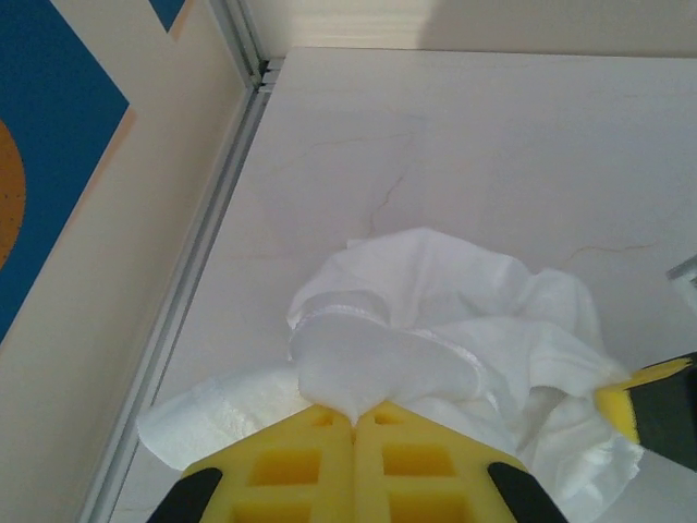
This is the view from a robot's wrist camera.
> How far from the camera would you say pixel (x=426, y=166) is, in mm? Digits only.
511
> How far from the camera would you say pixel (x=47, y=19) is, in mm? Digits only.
339
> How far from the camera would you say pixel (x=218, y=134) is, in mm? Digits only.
602
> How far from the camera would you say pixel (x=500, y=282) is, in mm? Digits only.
388
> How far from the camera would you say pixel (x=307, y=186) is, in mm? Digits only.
520
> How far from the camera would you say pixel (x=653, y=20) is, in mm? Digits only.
505
